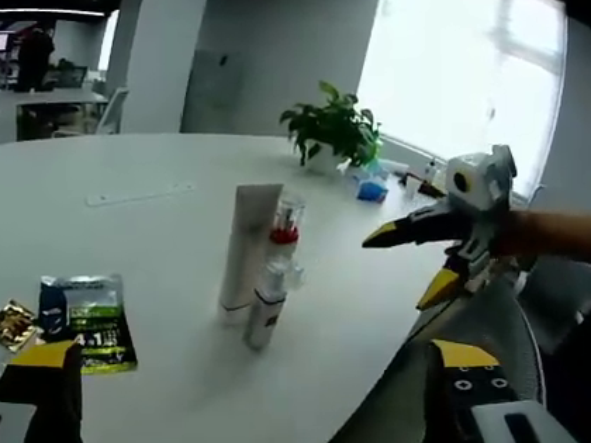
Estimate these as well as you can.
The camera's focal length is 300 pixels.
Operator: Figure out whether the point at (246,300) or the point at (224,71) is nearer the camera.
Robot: point at (246,300)
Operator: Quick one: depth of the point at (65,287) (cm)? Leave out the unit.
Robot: 29.7
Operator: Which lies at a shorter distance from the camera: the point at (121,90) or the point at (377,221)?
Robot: point at (377,221)
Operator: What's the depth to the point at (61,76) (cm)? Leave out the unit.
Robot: 242.0
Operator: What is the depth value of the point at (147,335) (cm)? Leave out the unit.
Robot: 29.5
